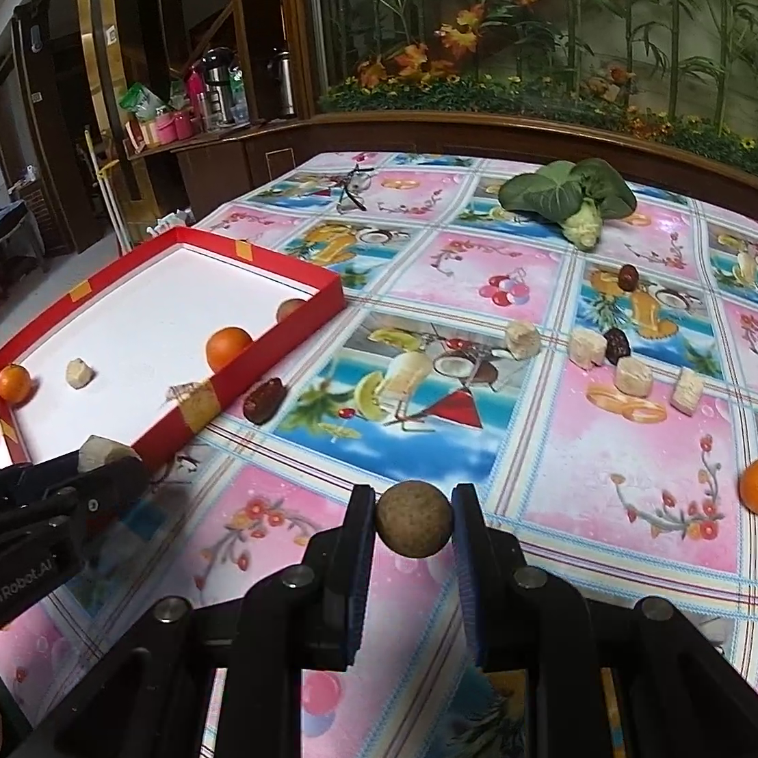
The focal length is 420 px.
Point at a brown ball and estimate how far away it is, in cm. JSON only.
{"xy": [412, 510], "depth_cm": 10.4}
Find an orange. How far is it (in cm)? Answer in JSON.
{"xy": [226, 344], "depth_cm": 23.4}
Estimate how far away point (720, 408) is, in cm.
21.5
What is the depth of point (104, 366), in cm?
26.3
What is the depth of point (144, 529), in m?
0.180
